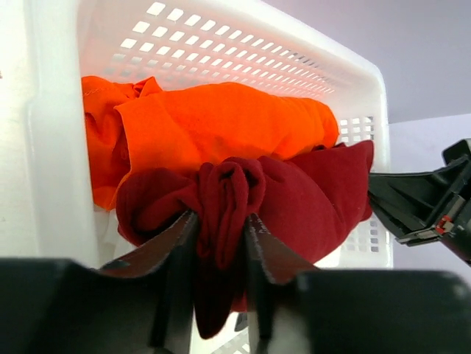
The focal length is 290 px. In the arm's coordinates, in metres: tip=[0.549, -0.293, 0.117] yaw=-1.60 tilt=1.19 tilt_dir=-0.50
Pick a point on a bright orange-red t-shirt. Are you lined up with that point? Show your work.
Bright orange-red t-shirt: pixel (221, 118)
Going straight down, the gripper lands at: (211, 212)
Gap right in the picture ≈ 0.016 m
Gap up in the picture ≈ 0.058 m
Picture right, in the arm's axes = (cos(yaw), sin(yaw)) = (cos(-1.60), sin(-1.60)) = (-0.029, -1.000)
Picture up, in the arm's axes = (-sin(yaw), cos(yaw)) = (1.000, -0.029)
Move = gap right × picture right + gap up × picture up = 0.016 × (-0.029, -1.000) + 0.058 × (1.000, -0.029) = (0.058, -0.018) m
Goal = tip + move = (0.549, -0.293) + (0.058, -0.018) = (0.607, -0.311) m
Length of the move = √(0.058² + (-0.018)²) = 0.061 m
Lined up (within 0.02 m)? 0.061 ≥ 0.02, so no
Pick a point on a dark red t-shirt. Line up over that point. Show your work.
Dark red t-shirt: pixel (302, 195)
Going straight down, the gripper lands at: (211, 212)
Gap right in the picture ≈ 0.054 m
Gap up in the picture ≈ 0.011 m
Picture right, in the arm's axes = (cos(yaw), sin(yaw)) = (cos(-1.60), sin(-1.60)) = (-0.029, -1.000)
Picture up, in the arm's axes = (-sin(yaw), cos(yaw)) = (1.000, -0.029)
Move = gap right × picture right + gap up × picture up = 0.054 × (-0.029, -1.000) + 0.011 × (1.000, -0.029) = (0.009, -0.054) m
Goal = tip + move = (0.549, -0.293) + (0.009, -0.054) = (0.558, -0.347) m
Length of the move = √(0.009² + (-0.054)²) = 0.055 m
Lined up to begin with (within 0.02 m)? 0.055 ≥ 0.02, so no
